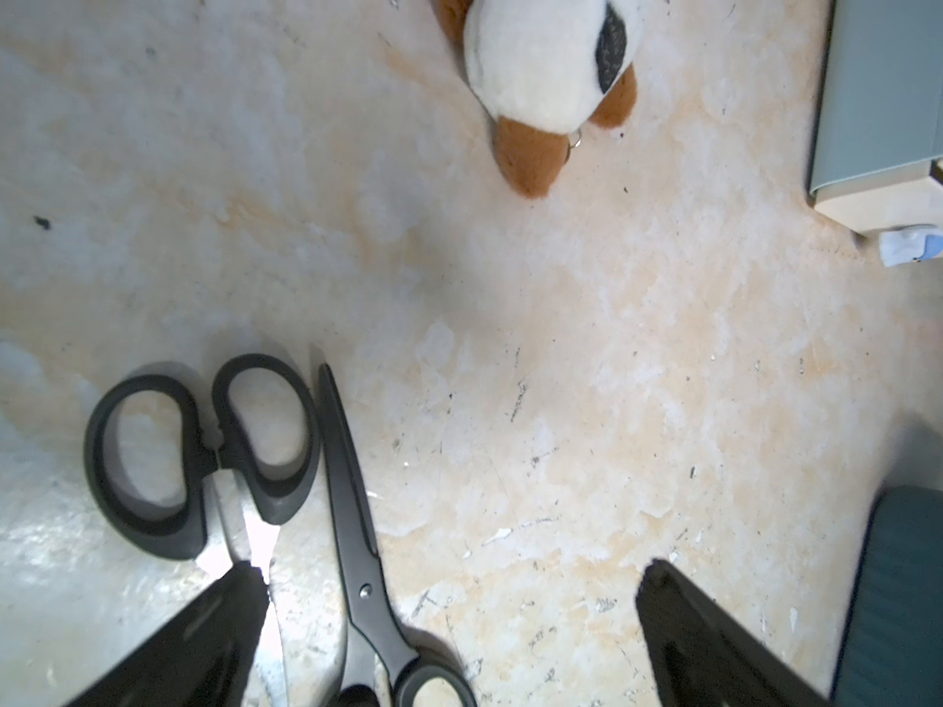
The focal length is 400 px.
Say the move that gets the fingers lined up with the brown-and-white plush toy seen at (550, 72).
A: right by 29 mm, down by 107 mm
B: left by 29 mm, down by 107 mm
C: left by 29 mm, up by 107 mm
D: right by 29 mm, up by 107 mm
D
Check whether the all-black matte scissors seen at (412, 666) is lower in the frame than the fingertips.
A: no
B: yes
B
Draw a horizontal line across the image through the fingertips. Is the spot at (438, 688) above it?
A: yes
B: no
B
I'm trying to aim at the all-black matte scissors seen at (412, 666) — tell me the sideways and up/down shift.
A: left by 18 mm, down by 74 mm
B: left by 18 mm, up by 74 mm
A
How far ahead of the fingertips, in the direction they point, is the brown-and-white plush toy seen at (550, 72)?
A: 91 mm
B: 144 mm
A
